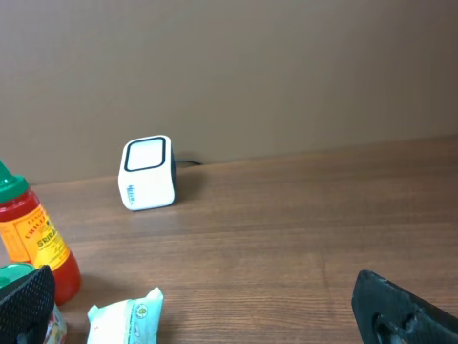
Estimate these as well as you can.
Estimate how far the green lid at (0, 277) sits to the left or right of the gripper tips. (Unit: millimetres) Roughly is fine.

left by 190mm

How far is the green cap at (9, 185) from the end effector fingertips? (Unit: millimetres) Roughly is fine.

around 284mm

What forward distance along the gripper's axis separates the fingertips from the green lid at (0, 277)? (Unit: millimetres) Roughly is fine.

around 145mm

